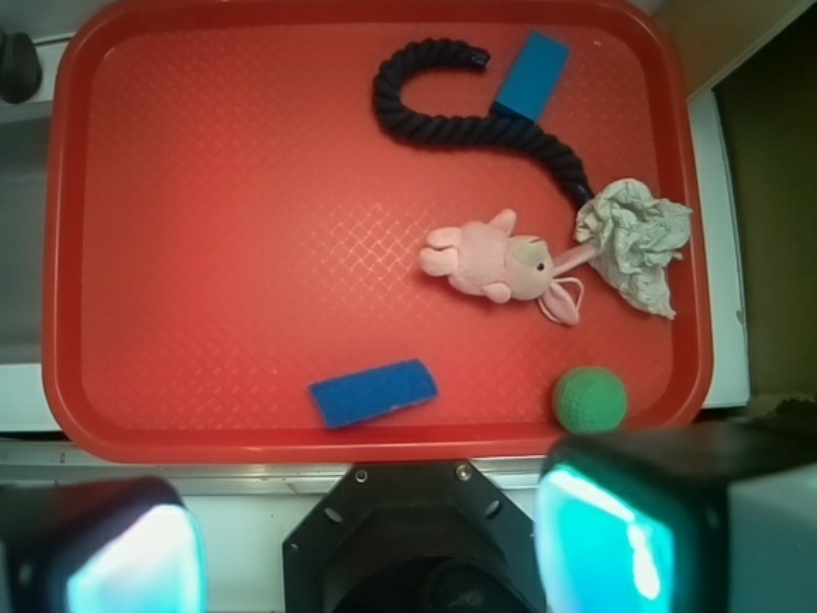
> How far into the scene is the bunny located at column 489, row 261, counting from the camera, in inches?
approx. 10.3 inches
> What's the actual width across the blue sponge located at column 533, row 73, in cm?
approx. 3.0 centimeters
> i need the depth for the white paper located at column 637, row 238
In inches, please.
approx. 10.4 inches
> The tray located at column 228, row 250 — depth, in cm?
approx. 28.5 centimeters
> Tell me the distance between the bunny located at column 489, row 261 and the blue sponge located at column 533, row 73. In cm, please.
approx. 13.4 centimeters
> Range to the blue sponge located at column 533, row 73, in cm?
approx. 28.8 centimeters
